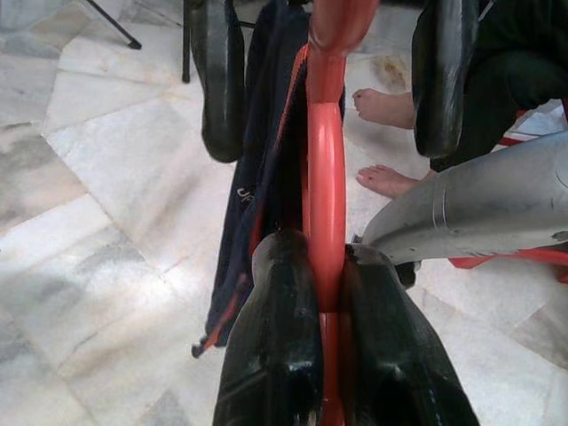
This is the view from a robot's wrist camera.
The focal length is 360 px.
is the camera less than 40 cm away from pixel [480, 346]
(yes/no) No.
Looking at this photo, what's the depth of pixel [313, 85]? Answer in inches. About 3.1 in.
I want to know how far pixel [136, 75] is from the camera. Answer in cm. About 105.9 cm.
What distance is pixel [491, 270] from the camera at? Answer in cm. About 90.2 cm.
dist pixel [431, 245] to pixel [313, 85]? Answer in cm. About 35.0 cm.
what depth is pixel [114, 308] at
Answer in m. About 0.787 m.
